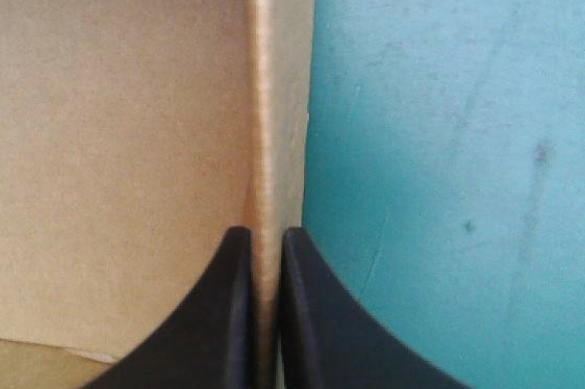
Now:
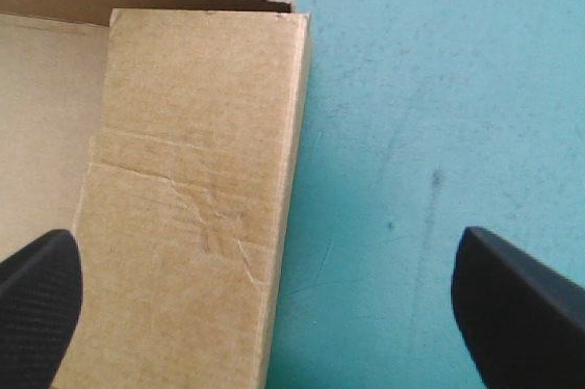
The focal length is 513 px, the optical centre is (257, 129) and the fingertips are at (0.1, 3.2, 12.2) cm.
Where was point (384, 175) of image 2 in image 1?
[459, 149]
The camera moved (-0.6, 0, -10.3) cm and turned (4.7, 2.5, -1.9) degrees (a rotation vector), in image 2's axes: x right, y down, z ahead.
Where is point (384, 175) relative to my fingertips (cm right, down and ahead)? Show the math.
In image 1: (459, 149)
Lens distortion: small
Corrected for the turn = (459, 149) rotated by (-4.7, -2.5, 1.9) degrees = (433, 197)
Shift in x = 433 - 384 = 49 px
Pixels from centre = 433 - 257 = 176 px
Depth = (focal length * move right - pixels from centre * move ahead) / shift = (513 * (-0.6) - 176 * (-10.3)) / 49 = (-307.8 - (-1812.8)) / 49 = 1505 / 49 = 30.7 cm
Right of the camera = (x - centre x) * depth / focal length = (384 - 257) * 30.7 / 513 = 7.6 cm
Down from the camera = (y - centre y) * depth / focal length = (175 - 129) * 30.7 / 513 = 2.8 cm
Offset = (right, down, depth) - fingertips = (7.6, 2.8, 30.7) - (0.1, 3.2, 12.2) = (7.5, -0.4, 18.5) cm
If I closed now, would that point be between the fingertips? no
